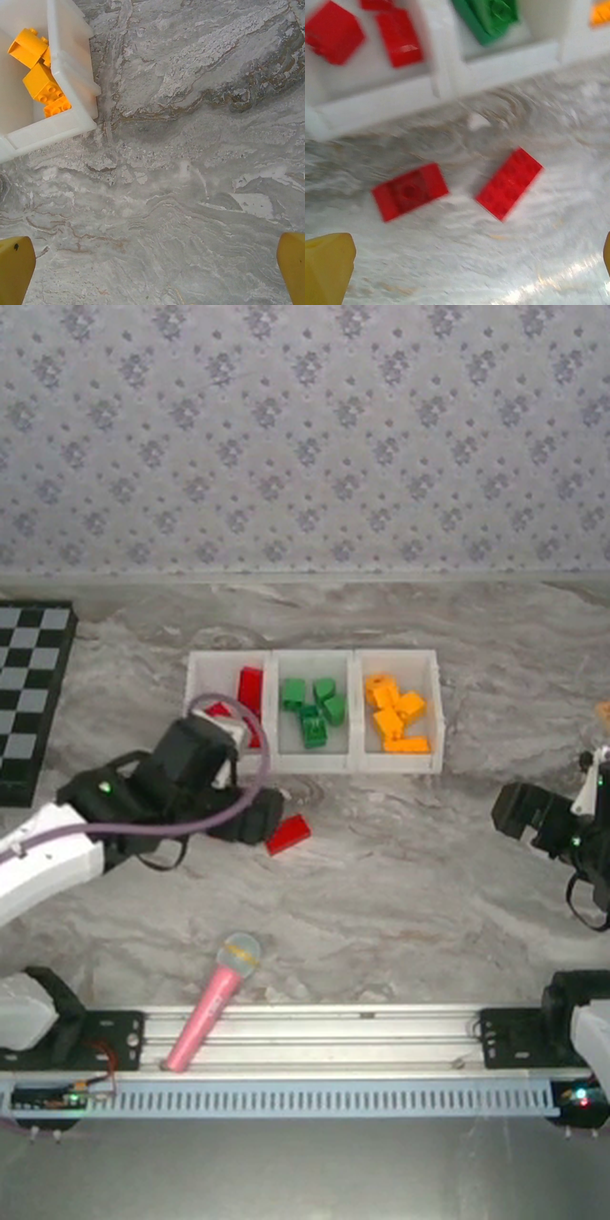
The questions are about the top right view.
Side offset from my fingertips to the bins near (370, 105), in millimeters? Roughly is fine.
87 to the left

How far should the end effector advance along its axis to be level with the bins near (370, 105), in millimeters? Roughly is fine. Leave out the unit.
127

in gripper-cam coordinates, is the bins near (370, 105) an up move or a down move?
up

